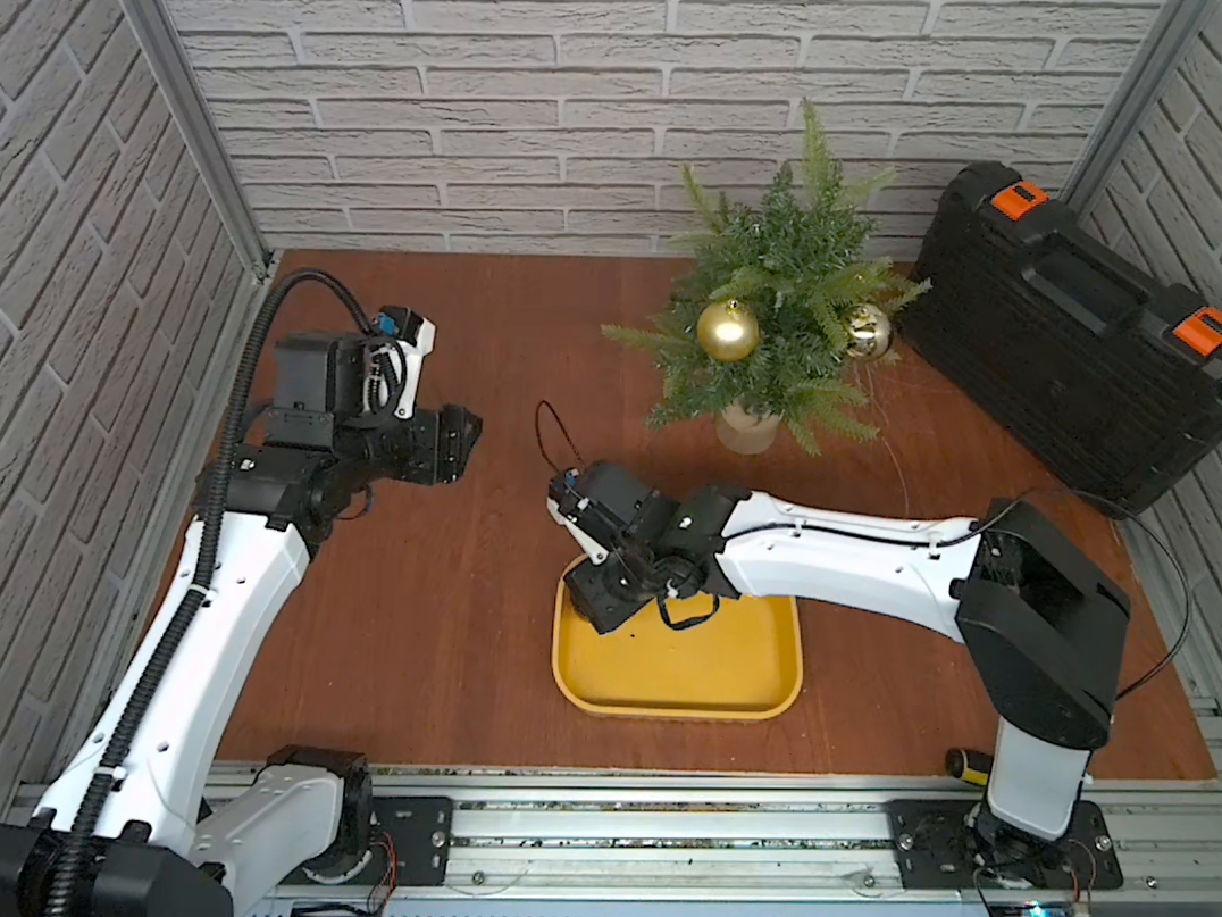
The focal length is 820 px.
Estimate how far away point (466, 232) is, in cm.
124.2
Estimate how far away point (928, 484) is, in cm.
100.0
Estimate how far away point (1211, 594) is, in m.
0.920
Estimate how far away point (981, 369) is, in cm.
102.3
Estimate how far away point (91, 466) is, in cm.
88.2
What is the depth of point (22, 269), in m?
0.767
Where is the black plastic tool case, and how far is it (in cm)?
(1113, 380), 86.3 cm
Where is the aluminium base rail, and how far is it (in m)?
(421, 842), 0.751 m
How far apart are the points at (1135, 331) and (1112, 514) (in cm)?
26.1
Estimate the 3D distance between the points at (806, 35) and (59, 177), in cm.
83.5
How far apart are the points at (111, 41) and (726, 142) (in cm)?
74.6
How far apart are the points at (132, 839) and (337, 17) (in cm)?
86.4
